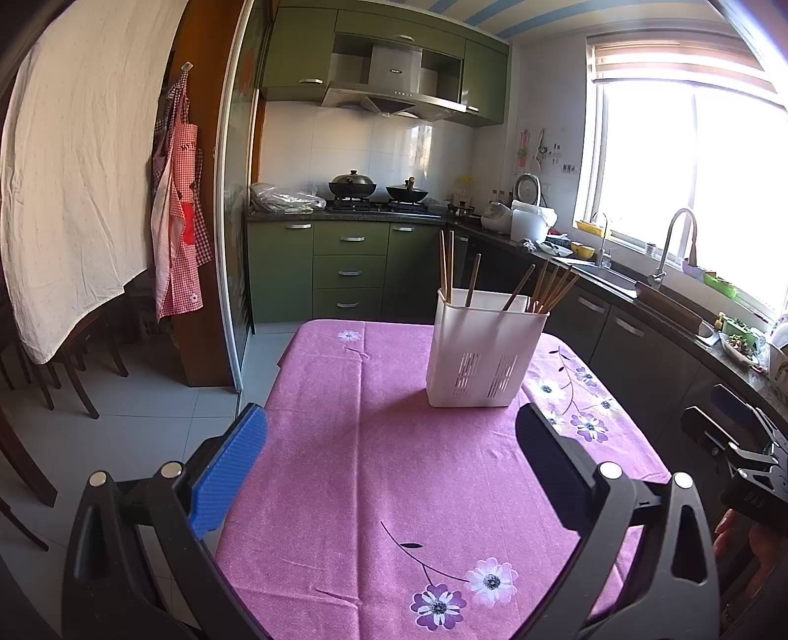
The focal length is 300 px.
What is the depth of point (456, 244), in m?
1.833
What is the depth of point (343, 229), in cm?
175.3
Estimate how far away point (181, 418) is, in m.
1.139
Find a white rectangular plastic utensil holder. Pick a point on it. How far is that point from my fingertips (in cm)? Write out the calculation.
Where the fingertips would meet: pixel (389, 402), depth ≈ 13.1 cm
White rectangular plastic utensil holder: pixel (482, 347), depth ≈ 36.7 cm
Forward = object depth − fingertip depth = 36.7 − 13.1 = 23.6 cm
Right of the fingertips ≈ 11.6 cm
Down from the fingertips ≈ -0.4 cm
Distance = √(forward² + right² + down²) = √(23.6² + 11.6² + (-0.4)²) = 26.3 cm
